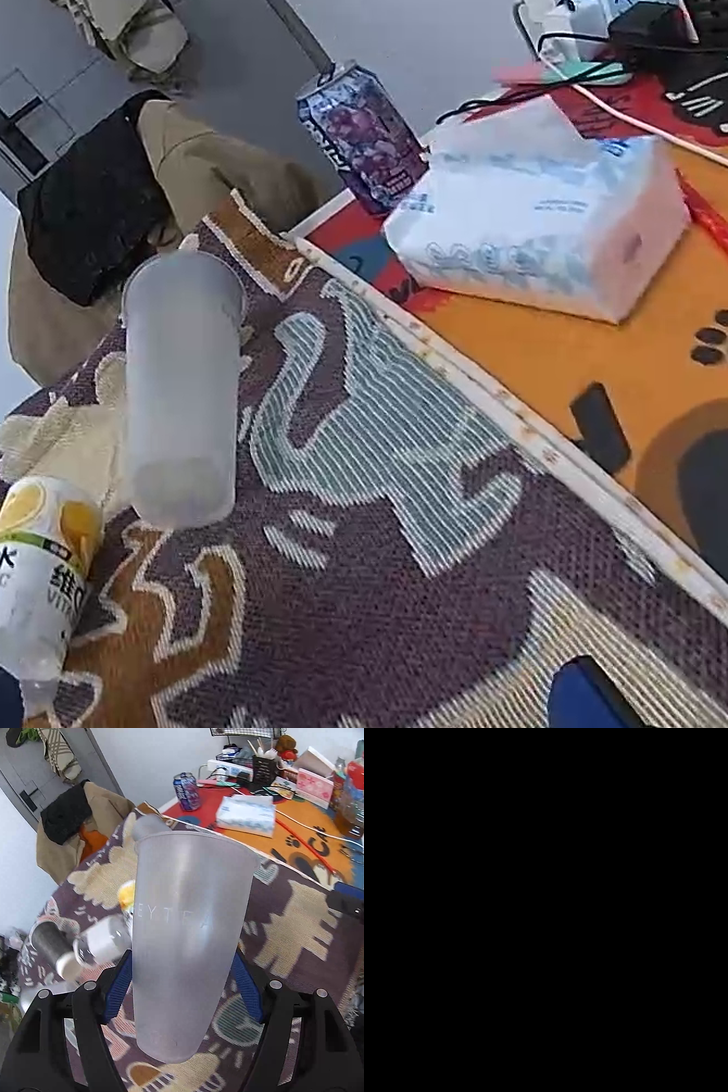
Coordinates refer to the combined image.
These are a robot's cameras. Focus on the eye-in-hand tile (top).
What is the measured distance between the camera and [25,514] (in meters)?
0.33

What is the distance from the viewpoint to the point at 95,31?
137.3 cm

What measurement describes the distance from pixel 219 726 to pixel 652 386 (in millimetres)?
220

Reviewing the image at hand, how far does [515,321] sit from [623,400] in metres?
0.09

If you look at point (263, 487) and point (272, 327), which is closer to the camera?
point (263, 487)

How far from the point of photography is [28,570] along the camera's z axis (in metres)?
0.30

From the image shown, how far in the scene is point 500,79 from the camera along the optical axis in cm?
59.7

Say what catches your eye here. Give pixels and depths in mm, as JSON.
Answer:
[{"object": "tissue pack", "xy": [531, 218], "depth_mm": 286}, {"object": "purple patterned cloth", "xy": [338, 706], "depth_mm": 210}, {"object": "yellow-labelled bottle", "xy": [39, 564], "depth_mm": 305}, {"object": "drink can", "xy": [359, 130], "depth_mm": 450}]

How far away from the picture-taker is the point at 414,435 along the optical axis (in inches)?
11.65

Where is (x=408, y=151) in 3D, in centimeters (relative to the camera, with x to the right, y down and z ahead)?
(3.5, -15.5, 46.9)

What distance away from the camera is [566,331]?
306 mm

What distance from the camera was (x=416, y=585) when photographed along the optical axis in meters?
0.24

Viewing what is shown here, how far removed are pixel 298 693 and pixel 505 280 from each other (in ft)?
0.68

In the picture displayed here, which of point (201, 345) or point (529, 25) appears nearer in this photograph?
point (201, 345)

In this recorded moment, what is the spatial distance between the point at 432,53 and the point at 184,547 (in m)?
1.22

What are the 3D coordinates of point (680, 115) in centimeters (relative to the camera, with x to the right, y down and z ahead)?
(21.7, -17.5, 39.8)

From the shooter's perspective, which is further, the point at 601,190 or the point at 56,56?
the point at 56,56

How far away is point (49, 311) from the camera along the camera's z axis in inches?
39.99
